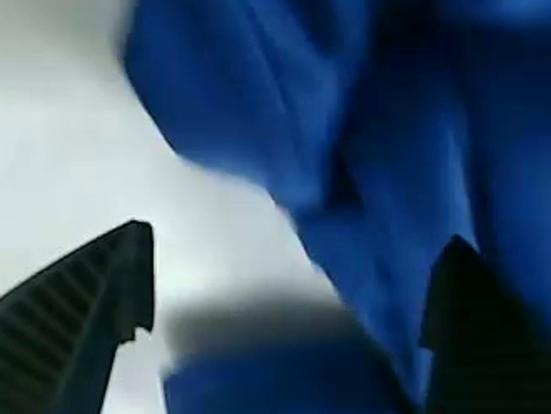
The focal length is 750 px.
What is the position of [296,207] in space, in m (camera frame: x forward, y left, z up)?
(0.186, -0.005, 0.000)

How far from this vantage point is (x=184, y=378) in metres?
0.197

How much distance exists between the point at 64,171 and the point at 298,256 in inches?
2.47

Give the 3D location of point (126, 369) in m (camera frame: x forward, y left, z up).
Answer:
(0.195, 0.038, -0.042)

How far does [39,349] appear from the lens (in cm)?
9.8

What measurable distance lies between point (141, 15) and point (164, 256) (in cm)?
6.0

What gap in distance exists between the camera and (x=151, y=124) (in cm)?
17.8

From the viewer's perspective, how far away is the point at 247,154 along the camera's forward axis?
17.8cm

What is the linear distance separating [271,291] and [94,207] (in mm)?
50

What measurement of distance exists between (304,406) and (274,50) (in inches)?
3.42

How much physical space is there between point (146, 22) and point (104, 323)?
0.276 feet

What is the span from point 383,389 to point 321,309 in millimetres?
24

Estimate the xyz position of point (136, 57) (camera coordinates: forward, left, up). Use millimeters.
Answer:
(173, 33, 35)

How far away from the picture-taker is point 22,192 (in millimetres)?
177

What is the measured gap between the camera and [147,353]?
0.195 meters

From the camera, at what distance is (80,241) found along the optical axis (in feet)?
0.602

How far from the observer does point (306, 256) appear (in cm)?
19.6

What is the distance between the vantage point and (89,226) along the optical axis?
0.183 meters
